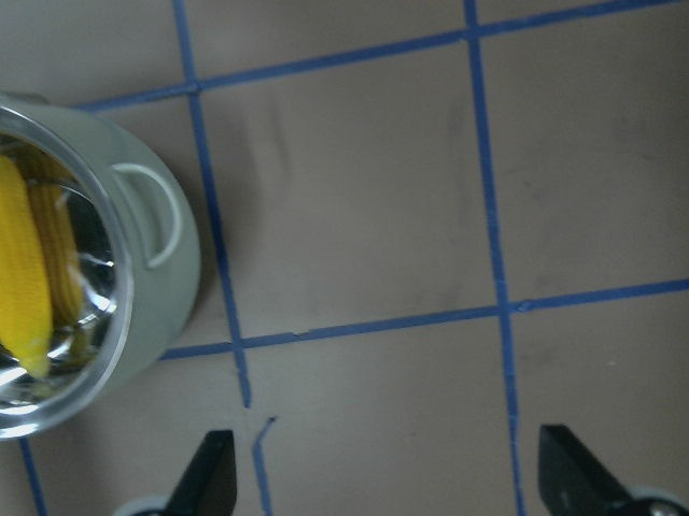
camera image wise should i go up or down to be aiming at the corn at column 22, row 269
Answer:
up
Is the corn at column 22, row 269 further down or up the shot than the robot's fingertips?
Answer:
up
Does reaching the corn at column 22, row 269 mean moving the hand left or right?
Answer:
left
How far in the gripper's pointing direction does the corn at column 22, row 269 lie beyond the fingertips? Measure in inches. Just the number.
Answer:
8.9
